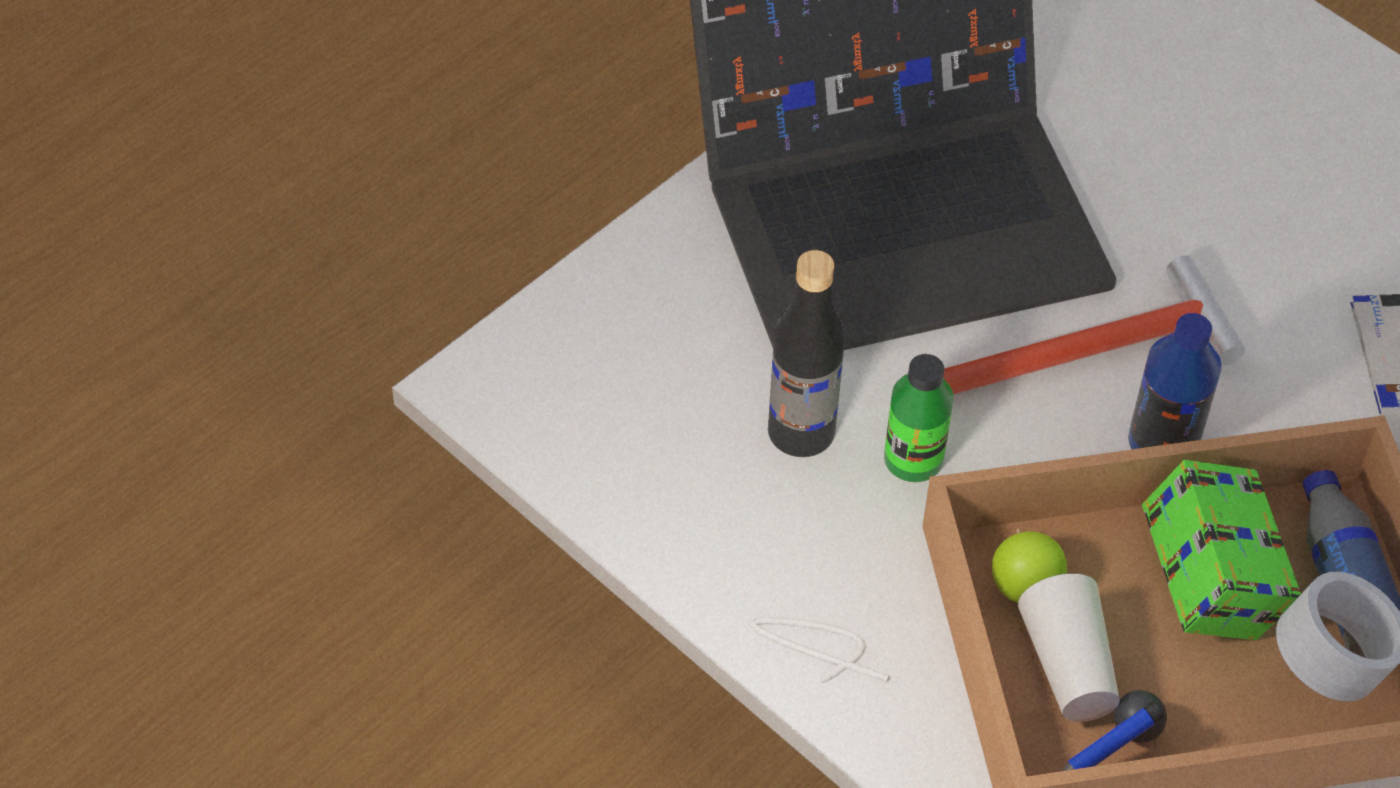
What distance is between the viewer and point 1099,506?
2343 mm

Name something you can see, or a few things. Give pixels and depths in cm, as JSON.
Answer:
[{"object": "bottle", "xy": [807, 363], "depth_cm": 227.0}]

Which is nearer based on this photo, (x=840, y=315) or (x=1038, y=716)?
(x=1038, y=716)

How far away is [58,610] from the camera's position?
3116mm

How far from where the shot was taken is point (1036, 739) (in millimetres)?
2214

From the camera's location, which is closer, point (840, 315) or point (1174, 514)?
point (1174, 514)

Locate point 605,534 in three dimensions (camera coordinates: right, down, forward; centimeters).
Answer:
(-8.1, 12.1, 232.8)

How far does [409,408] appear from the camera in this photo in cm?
241.8

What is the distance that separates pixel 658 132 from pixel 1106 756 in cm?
158.4

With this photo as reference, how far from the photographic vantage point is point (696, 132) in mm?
3571

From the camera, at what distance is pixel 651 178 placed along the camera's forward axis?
352.2cm

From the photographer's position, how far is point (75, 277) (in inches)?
134.09

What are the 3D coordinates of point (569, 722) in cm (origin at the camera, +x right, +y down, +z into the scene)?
(-14.6, 36.8, 304.3)

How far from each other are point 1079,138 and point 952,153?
0.427ft

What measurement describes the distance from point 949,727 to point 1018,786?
0.13 meters

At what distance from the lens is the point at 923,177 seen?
255.8 centimetres

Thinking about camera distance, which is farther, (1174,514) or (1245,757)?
(1174,514)

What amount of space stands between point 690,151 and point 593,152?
0.416 ft
